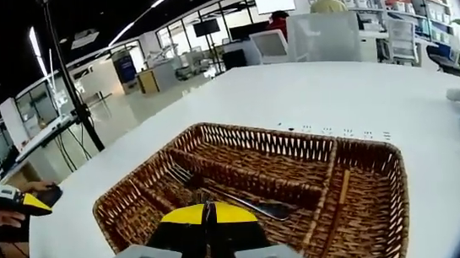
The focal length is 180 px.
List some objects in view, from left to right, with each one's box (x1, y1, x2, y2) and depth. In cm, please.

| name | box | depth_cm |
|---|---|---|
| silver fork | [167, 163, 290, 221] | 27.0 |
| computer monitor | [192, 19, 220, 37] | 363.1 |
| computer monitor | [229, 22, 268, 40] | 400.7 |
| white office chair | [250, 30, 288, 64] | 167.7 |
| white office chair | [287, 12, 362, 62] | 74.4 |

